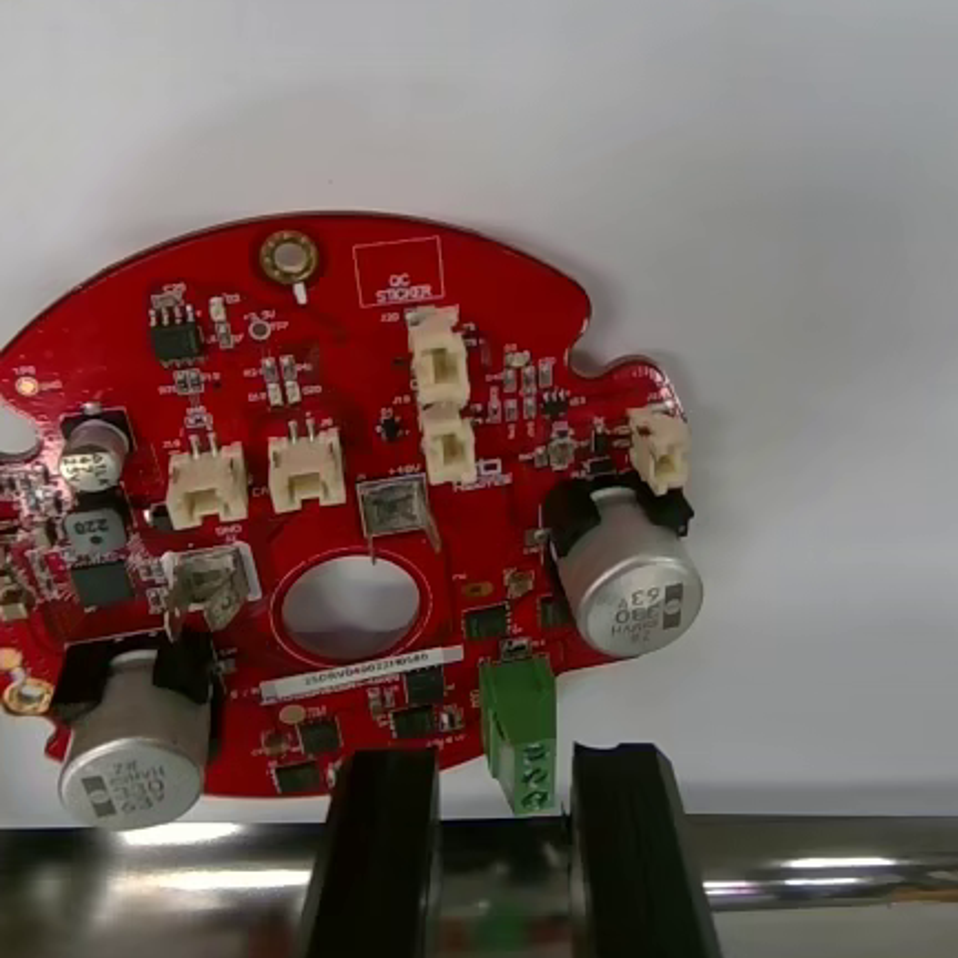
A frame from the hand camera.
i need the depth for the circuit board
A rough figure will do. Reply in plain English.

The circuit board is at a depth of 10 centimeters.

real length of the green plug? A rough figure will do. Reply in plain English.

The overall length of the green plug works out to 2 centimeters.

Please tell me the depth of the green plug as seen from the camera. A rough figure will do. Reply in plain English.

The distance from the camera to the green plug is 12 centimeters.

